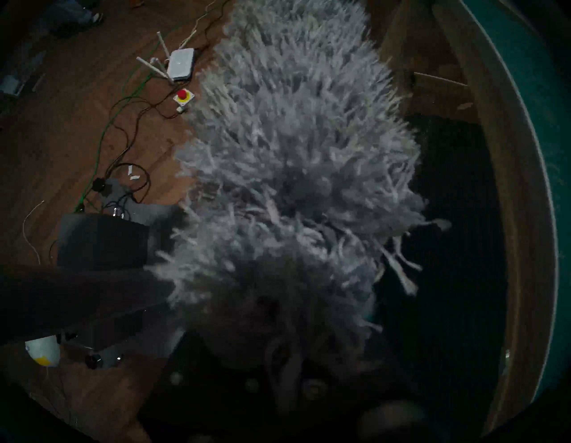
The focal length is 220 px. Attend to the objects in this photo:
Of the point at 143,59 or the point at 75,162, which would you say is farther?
the point at 143,59

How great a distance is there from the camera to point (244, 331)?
0.062 metres

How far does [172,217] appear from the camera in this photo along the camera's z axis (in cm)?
76.2

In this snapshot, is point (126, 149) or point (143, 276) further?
point (126, 149)

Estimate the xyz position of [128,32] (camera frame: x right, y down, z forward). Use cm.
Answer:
(-99.5, -121.9, 106.7)

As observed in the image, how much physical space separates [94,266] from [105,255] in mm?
49

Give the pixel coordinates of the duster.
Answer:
(297, 148)

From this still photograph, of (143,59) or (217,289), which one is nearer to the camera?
(217,289)

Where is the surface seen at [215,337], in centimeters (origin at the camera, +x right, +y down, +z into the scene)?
(-2.0, 3.5, 6.2)

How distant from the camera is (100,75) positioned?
3.275 feet

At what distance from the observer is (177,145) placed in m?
0.908

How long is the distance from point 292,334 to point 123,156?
3.788 ft

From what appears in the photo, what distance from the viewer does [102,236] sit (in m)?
0.508

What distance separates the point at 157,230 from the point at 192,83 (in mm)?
732

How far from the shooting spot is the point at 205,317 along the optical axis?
0.064 meters

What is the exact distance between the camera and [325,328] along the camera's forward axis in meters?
0.061

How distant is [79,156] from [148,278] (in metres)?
0.937

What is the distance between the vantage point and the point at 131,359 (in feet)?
2.406
